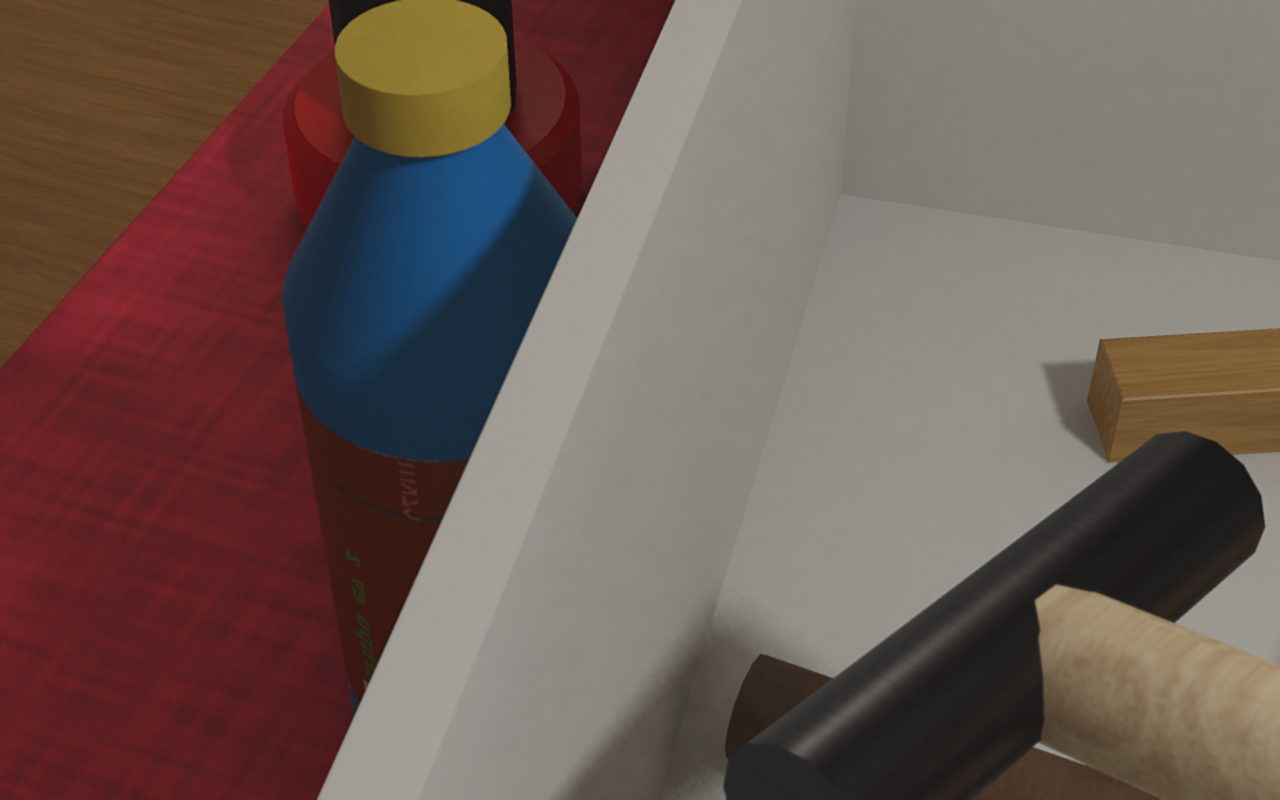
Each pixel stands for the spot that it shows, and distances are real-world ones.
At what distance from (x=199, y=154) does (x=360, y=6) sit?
109 mm

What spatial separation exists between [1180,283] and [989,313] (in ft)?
0.188

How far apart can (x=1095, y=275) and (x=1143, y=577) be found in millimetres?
268

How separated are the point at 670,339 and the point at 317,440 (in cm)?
7.7

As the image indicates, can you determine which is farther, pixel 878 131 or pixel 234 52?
pixel 234 52

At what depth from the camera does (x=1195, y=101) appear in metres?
0.547

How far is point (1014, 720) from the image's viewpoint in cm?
29.4

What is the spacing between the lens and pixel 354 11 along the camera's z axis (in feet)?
1.772

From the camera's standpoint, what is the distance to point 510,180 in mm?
360

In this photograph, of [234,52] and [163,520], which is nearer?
[163,520]

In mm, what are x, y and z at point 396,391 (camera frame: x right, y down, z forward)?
(-44, -2, 364)

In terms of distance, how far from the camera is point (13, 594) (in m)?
0.493

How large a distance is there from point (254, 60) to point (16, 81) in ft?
0.693

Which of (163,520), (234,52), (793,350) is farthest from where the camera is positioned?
(234,52)

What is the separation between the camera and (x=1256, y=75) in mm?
537

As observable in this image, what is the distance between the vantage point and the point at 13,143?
5.634 ft

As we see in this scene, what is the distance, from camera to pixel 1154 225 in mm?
579

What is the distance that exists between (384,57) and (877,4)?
24.0 cm

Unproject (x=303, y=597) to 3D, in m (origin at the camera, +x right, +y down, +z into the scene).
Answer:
(-0.083, 0.049, 0.491)

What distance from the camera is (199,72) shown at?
1792 mm

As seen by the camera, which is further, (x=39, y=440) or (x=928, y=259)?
(x=928, y=259)

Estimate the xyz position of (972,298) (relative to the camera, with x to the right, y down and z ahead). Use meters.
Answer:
(0.094, -0.029, 0.565)

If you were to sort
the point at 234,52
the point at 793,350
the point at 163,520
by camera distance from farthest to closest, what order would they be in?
the point at 234,52, the point at 793,350, the point at 163,520
